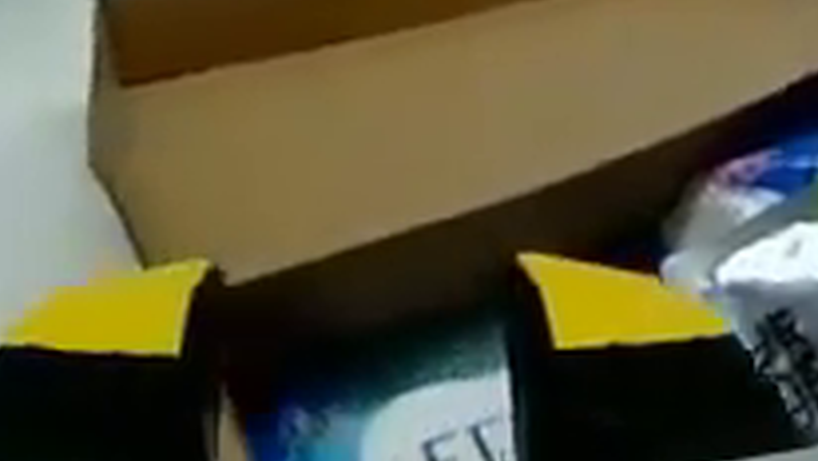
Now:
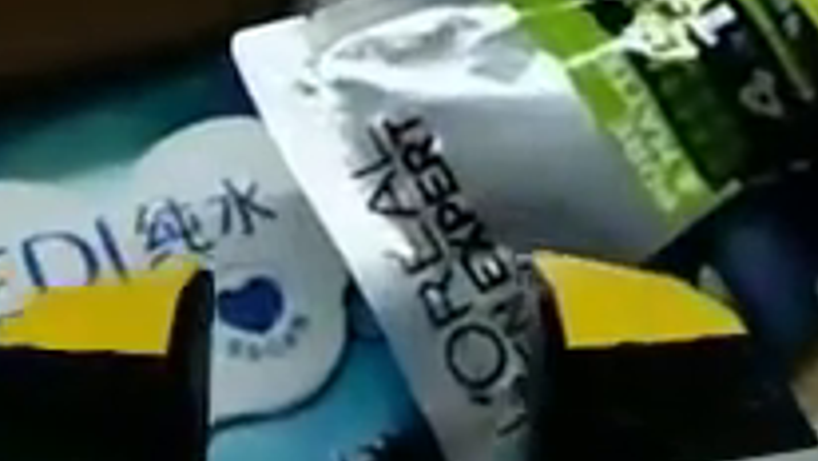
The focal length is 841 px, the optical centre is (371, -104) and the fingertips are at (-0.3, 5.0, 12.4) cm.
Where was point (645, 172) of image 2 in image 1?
out of view
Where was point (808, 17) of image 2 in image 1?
out of view
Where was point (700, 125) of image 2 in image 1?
out of view
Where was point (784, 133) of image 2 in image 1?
out of view
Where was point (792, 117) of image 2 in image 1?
out of view
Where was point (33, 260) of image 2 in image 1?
[481, 439]
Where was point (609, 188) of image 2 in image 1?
out of view
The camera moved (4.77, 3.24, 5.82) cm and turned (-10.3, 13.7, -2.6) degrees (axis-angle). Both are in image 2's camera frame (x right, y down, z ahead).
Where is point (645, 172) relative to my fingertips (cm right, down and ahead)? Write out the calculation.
In image 1: out of view, so can't triangulate
Depth ≈ 16.4 cm
Right of the camera ≈ 5.8 cm
Down from the camera ≈ 5.8 cm
From the fingertips = (right, down, depth) - fingertips = (5.8, 5.8, 16.4) - (-0.3, 5.0, 12.4) = (6.1, 0.8, 4.0) cm
Would closing now pinch that exact spot? no
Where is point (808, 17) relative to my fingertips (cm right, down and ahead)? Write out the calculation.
In image 1: out of view, so can't triangulate
Depth ≈ 20.9 cm
Right of the camera ≈ 12.1 cm
Down from the camera ≈ 3.4 cm
From the fingertips = (right, down, depth) - fingertips = (12.1, 3.4, 20.9) - (-0.3, 5.0, 12.4) = (12.4, -1.6, 8.5) cm
Would closing now pinch that exact spot? no
